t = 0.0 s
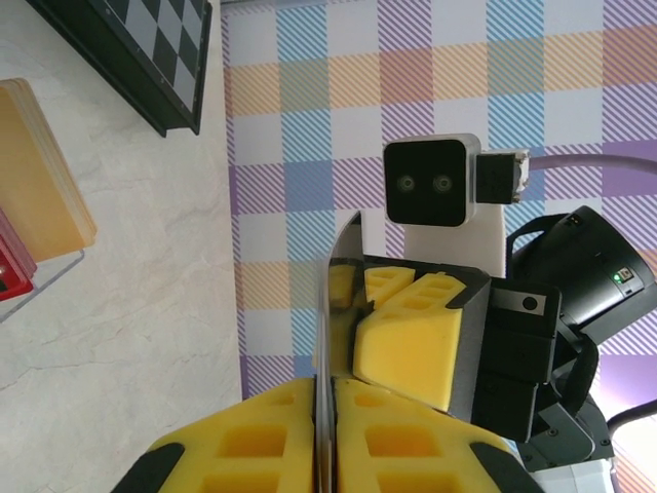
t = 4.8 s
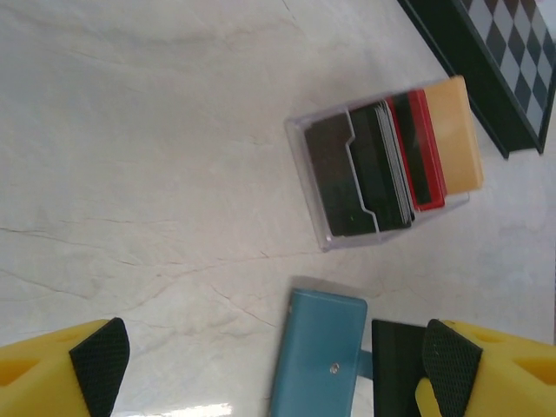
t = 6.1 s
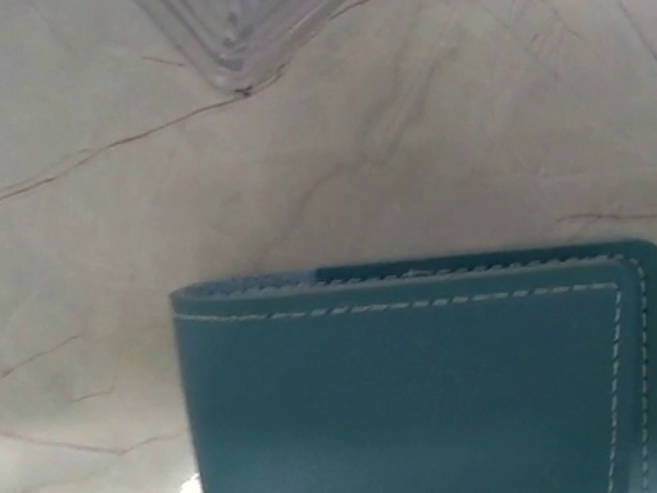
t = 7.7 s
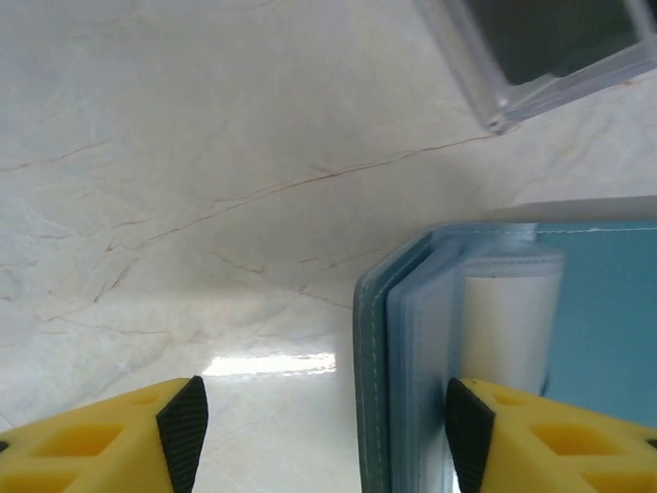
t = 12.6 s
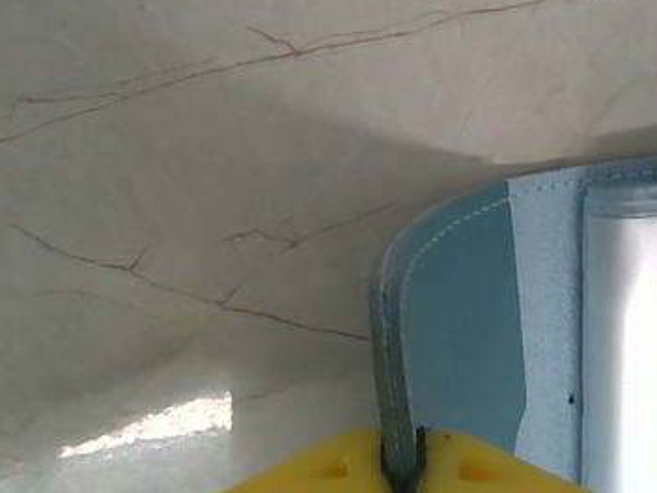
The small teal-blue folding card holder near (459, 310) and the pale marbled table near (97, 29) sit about 7.0 cm from each other.
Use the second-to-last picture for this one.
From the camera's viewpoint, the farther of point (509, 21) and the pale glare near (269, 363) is the pale glare near (269, 363).
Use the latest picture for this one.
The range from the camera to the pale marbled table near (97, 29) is 10.0 cm.
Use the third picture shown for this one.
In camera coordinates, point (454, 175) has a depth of 11.0 cm.
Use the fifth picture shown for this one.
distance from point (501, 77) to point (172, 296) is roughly 6.3 cm
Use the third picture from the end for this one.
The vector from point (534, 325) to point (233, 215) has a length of 5.3 cm.
